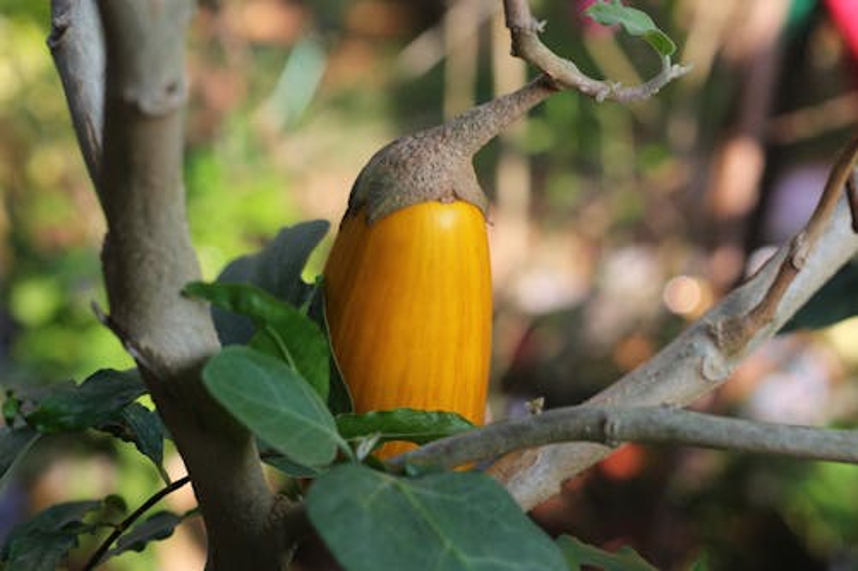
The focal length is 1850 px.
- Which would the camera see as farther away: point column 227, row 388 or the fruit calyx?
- It would be the fruit calyx.
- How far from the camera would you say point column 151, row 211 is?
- Approximately 53.4 cm.
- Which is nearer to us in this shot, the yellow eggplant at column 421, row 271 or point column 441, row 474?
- Point column 441, row 474 sits closer.
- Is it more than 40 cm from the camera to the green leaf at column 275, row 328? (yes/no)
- Yes.
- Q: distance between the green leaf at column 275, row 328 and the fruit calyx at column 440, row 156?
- About 11.4 cm apart.
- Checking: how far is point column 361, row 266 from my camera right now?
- The depth is 67.9 cm.
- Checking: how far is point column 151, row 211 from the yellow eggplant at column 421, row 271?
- It comes to 15.6 cm.
